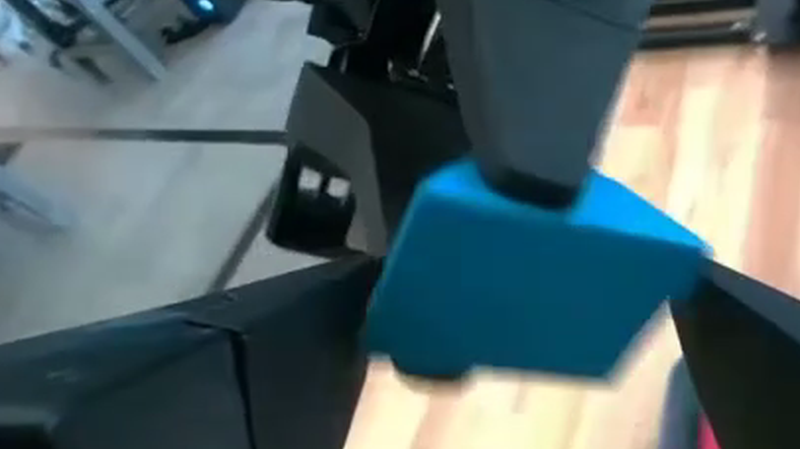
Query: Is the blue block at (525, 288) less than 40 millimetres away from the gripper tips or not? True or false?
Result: True.
